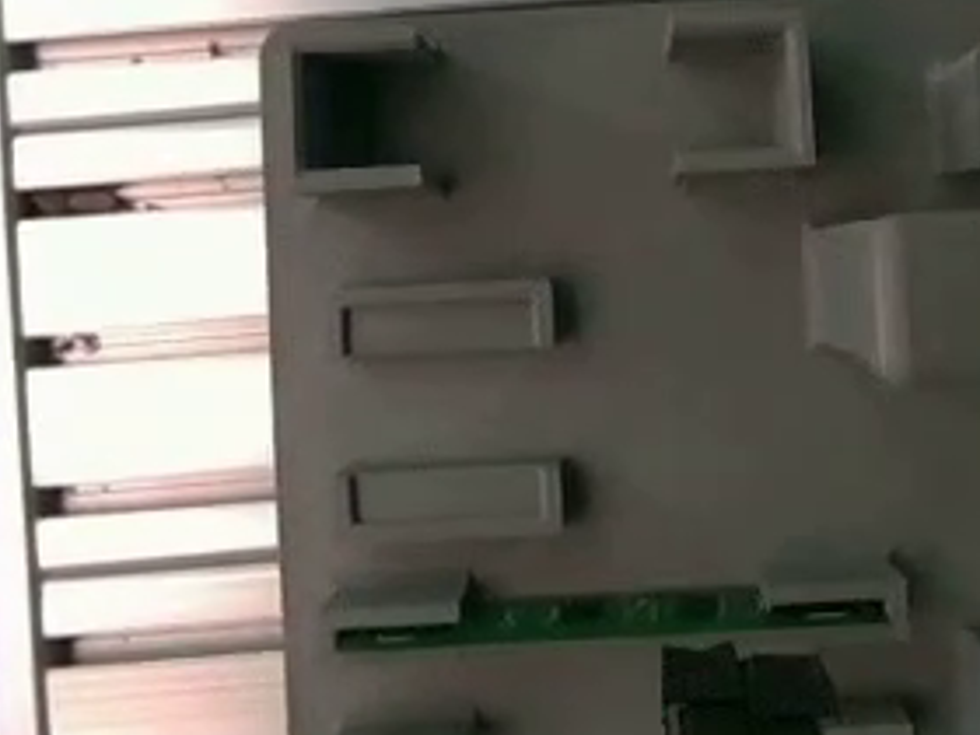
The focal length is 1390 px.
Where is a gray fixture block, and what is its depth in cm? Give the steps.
Position in the image: (929, 295)
Edges: (920, 215), (930, 383)
Size in pixels = √((930 - 920)² + (383 - 215)²) = 168 px
Actual size ≈ 2.8 cm
Depth = focal length × actual size / size in pixels = 1390 × 2.8 / 168 = 23.2 cm
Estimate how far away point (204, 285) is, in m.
0.370
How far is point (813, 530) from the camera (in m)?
0.363
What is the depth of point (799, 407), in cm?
36.5
